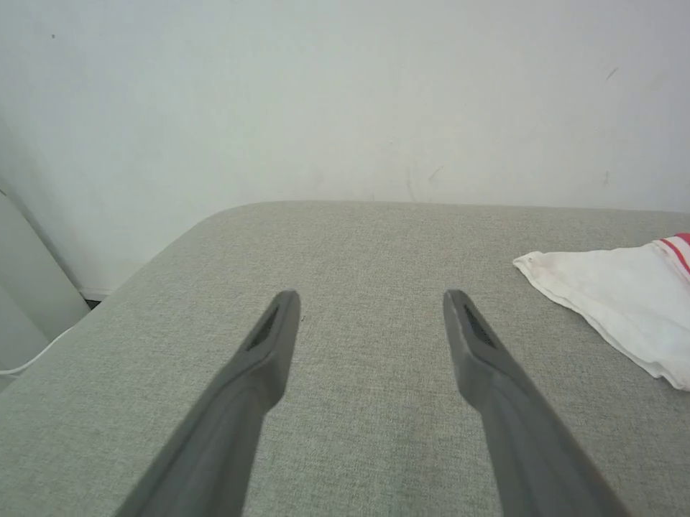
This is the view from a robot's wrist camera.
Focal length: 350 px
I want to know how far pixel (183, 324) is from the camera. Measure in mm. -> Somewhere near 278 millimeters.
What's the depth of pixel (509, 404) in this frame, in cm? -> Maybe 6.4 centimeters.
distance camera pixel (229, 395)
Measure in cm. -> The depth is 6.9 centimeters.
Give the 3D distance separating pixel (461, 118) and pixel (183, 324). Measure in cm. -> That's roughly 39.4 centimeters.
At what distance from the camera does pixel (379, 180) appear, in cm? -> Maybe 53.5 centimeters.
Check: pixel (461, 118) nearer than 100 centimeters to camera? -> Yes
